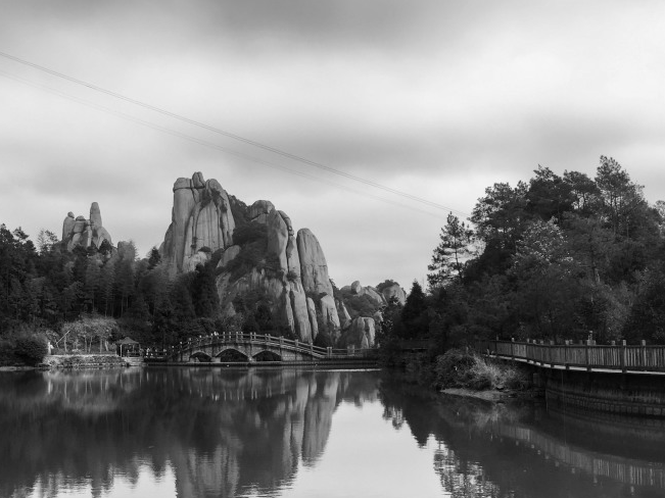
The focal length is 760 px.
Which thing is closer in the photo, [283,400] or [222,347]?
[283,400]

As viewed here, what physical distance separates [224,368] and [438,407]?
4319 cm

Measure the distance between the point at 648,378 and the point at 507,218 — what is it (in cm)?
2540

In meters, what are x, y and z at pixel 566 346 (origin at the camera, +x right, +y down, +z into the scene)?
(8.42, 3.55, 27.96)

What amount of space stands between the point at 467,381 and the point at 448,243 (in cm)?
2051

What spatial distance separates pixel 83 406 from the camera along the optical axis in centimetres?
3086

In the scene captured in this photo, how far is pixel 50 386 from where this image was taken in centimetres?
4376

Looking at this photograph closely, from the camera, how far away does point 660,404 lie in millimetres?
23267

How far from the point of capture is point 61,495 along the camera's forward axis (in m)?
13.2

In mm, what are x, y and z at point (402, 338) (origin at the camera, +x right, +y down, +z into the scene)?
(6006, 7718, 65480)

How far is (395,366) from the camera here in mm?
66075

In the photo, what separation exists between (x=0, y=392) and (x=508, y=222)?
31079mm

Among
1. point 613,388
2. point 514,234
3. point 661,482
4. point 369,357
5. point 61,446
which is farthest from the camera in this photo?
point 369,357

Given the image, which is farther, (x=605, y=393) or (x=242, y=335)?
(x=242, y=335)

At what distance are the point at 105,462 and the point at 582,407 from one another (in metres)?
16.7

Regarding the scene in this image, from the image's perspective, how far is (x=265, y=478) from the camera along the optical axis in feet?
50.0

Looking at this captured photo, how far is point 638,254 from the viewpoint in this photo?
35483 mm

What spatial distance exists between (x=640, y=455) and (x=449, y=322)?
26991mm

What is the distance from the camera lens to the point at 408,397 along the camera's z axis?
35485mm

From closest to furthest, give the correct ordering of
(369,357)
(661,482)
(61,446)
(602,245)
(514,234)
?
1. (661,482)
2. (61,446)
3. (602,245)
4. (514,234)
5. (369,357)

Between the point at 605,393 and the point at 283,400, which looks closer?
the point at 605,393

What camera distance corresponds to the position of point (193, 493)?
1352cm

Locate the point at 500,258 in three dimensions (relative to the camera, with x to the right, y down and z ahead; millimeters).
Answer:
(10427, 652, 48367)
